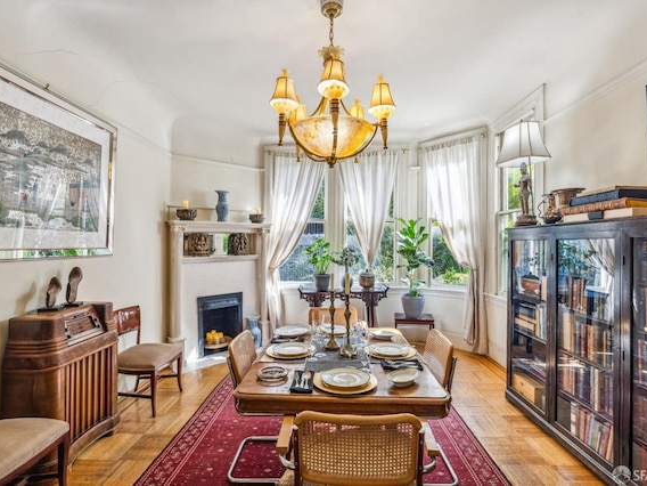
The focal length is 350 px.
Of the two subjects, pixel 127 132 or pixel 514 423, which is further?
pixel 127 132

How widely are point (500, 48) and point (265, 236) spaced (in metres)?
3.25

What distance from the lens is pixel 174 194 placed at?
163 inches

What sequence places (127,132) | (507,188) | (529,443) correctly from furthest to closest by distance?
(507,188) → (127,132) → (529,443)

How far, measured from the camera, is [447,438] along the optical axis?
2528mm

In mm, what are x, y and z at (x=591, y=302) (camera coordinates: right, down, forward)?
(1716, 382, 2252)

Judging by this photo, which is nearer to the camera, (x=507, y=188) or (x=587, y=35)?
(x=587, y=35)

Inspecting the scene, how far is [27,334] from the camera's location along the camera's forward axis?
201cm

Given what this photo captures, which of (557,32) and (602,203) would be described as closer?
(602,203)

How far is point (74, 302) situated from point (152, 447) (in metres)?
1.11

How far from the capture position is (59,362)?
2.04m

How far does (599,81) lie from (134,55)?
138 inches

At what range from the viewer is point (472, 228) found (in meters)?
4.31

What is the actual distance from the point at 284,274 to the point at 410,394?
3625 millimetres

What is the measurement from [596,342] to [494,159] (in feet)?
8.13

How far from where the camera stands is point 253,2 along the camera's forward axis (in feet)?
7.23

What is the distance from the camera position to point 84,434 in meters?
2.29

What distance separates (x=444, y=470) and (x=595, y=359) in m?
1.16

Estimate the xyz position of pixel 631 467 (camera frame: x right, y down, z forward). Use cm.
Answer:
(164, 119, 188)

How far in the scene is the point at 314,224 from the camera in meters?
5.05

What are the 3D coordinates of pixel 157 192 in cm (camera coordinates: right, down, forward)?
(-177, -54, 377)

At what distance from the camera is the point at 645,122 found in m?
2.15

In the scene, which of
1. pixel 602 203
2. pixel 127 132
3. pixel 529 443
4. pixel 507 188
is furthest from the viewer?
pixel 507 188
